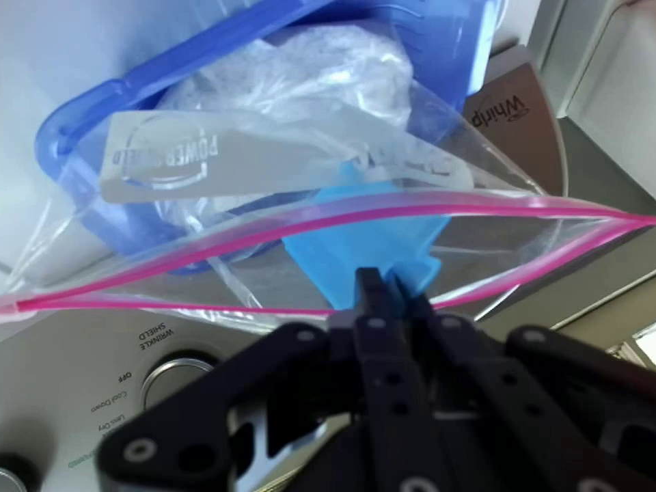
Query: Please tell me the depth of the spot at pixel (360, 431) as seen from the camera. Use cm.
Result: around 9.2 cm
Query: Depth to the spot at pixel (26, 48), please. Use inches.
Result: around 8.5 in
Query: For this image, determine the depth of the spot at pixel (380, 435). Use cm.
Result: around 8.1 cm
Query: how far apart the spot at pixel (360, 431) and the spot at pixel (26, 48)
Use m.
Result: around 0.223 m
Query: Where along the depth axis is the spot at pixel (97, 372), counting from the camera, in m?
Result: around 0.371 m
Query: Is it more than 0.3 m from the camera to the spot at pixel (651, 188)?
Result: yes
